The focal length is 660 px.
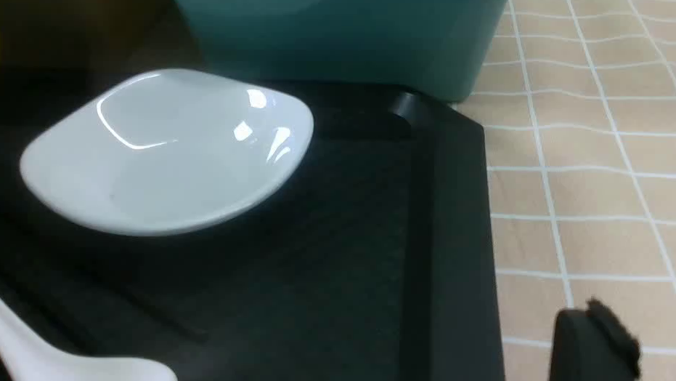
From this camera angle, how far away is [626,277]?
0.979 feet

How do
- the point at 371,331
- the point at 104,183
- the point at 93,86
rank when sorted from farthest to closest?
1. the point at 93,86
2. the point at 104,183
3. the point at 371,331

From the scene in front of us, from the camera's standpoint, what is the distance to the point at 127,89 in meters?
0.38

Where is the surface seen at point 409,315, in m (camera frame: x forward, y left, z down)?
(0.286, -0.031, 0.055)

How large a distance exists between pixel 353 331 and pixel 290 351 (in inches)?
1.10

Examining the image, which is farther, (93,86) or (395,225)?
(93,86)

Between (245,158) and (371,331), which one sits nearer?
(371,331)

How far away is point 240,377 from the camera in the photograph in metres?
0.27

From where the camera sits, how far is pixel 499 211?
339 mm

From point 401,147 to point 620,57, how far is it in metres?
0.19

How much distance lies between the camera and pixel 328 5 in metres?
0.36

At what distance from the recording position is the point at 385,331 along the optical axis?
0.921 ft

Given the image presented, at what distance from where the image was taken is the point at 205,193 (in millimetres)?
350

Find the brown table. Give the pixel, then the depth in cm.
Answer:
[648,150], 37.0 cm

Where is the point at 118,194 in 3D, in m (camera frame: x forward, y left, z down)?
(0.340, 0.108, 0.002)

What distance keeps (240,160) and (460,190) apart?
4.98 inches

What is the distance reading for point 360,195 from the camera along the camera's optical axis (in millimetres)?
351

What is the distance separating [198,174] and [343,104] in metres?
0.10
